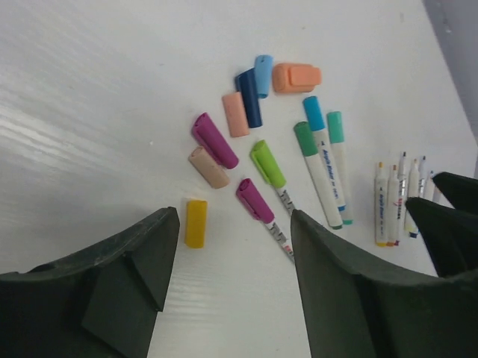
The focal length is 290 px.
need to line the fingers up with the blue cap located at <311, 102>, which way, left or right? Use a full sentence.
With respect to the fingers, the blue cap located at <311, 102> is located on the right.
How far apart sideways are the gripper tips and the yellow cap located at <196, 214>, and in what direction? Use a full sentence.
The lateral offset of the yellow cap located at <196, 214> from the gripper fingertips is 2.5 cm to the left.
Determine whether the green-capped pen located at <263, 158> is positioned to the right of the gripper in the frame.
Yes.
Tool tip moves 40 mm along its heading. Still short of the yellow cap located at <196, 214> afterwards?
No.
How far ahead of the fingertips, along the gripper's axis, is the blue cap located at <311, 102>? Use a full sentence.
The blue cap located at <311, 102> lies ahead of the gripper tips, along the gripper axis, by 13.6 cm.
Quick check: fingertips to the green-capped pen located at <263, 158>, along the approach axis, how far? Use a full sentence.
The remaining forward travel before the fingers are even with the green-capped pen located at <263, 158> is 7.2 cm.
